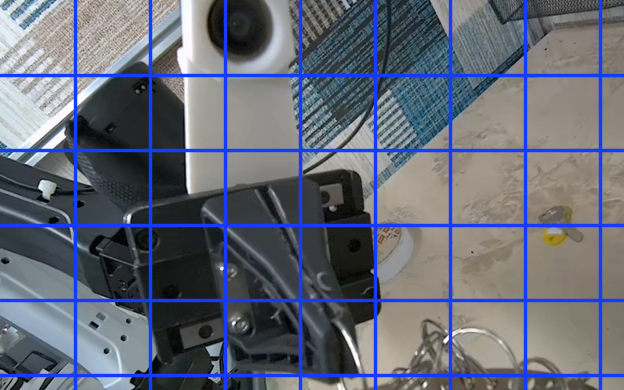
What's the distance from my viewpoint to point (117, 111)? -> In this image, the depth of point (117, 111) is roughly 21.7 cm.
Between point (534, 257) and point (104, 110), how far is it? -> The estimated distance from point (534, 257) to point (104, 110) is 36.7 cm.
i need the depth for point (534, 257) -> In camera coordinates, point (534, 257) has a depth of 36.0 cm.
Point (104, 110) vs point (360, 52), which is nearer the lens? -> Between point (360, 52) and point (104, 110), the nearer to the camera turns out to be point (104, 110).
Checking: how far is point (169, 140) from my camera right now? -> In this image, the depth of point (169, 140) is roughly 22.5 cm.
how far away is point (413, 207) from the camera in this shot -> Measured from the camera, point (413, 207) is 58.0 cm away.
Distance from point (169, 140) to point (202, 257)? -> Going straight from point (202, 257) to point (169, 140) covers 9.0 cm.
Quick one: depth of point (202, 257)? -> Point (202, 257) appears at a camera distance of 15.8 cm.
